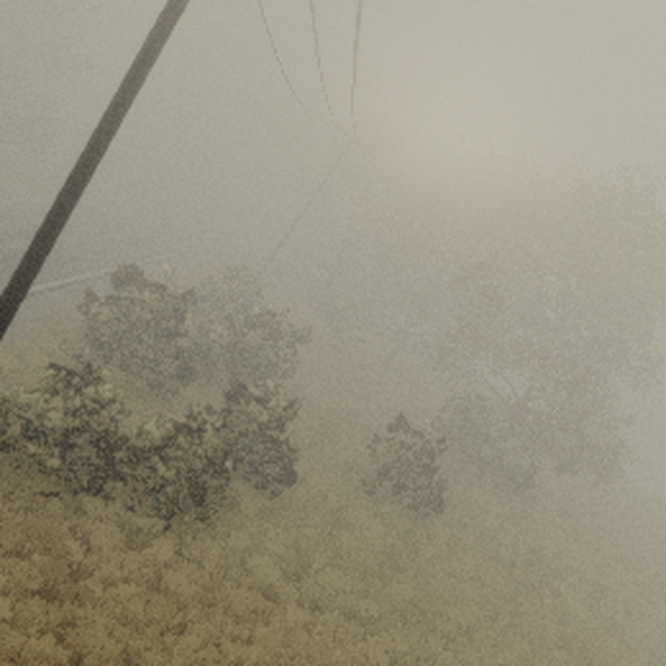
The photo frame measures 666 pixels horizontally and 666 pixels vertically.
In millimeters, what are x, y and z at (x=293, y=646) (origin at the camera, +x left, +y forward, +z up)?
(569, 15251, -5501)

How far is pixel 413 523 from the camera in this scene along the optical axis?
82.7 ft

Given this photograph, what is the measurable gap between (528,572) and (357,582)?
889cm

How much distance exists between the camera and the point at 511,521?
1180 inches

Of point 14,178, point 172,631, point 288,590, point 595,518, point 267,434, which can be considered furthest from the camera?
point 14,178

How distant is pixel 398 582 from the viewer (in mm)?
20652

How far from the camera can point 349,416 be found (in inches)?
1319

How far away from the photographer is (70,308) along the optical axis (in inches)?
1216

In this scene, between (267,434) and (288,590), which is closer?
(288,590)

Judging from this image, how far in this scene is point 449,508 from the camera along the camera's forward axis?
2838cm

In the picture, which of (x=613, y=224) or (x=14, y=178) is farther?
(x=14, y=178)

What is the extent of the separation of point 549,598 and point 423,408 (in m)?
18.6

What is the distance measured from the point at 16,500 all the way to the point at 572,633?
1451 cm

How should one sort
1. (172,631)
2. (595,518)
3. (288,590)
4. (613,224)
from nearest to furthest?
(172,631) < (288,590) < (613,224) < (595,518)

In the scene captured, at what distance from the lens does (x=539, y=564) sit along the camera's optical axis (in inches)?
1063

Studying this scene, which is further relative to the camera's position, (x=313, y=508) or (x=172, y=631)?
(x=313, y=508)

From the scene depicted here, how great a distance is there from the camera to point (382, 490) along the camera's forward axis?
27015 millimetres

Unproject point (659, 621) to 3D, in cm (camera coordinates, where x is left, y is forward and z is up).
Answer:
(-1090, 2667, -946)

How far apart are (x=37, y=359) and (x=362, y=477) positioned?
10.3 m

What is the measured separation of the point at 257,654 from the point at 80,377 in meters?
6.41

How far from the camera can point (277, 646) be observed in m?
15.1

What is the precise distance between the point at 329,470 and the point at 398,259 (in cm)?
1791
